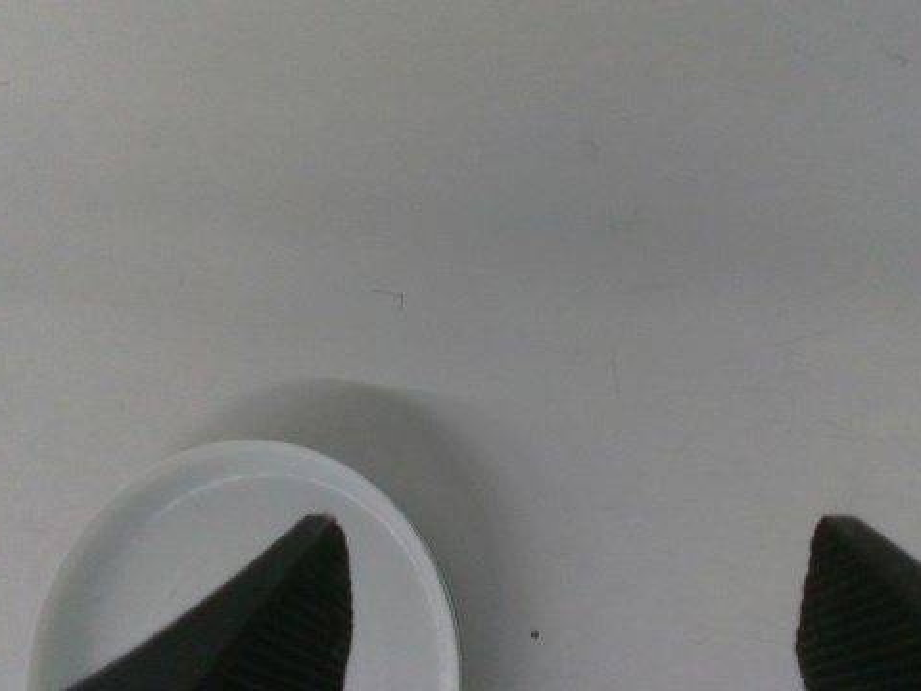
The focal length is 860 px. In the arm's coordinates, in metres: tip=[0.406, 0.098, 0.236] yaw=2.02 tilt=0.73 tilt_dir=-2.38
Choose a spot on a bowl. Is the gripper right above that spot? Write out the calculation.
Bowl: at (165, 557)
Going straight down, the gripper lands at: (704, 628)
Offset right in the image: about -0.231 m
Offset up in the image: about 0.030 m
Image right, in the arm's axes = (cos(yaw), sin(yaw)) = (cos(2.02), sin(2.02)) = (-0.434, 0.901)
Image up, in the arm's axes = (-sin(yaw), cos(yaw)) = (-0.901, -0.434)
Move = offset right * image right + offset up * image up = -0.231 * (-0.434, 0.901) + 0.030 * (-0.901, -0.434) = (0.073, -0.221) m
Target = tip + move = (0.406, 0.098) + (0.073, -0.221) = (0.479, -0.123) m
Distance to move = sqrt(0.073^2 + (-0.221)^2) = 0.233 m
Lined up (within 0.02 m)? 0.233 >= 0.02, so no
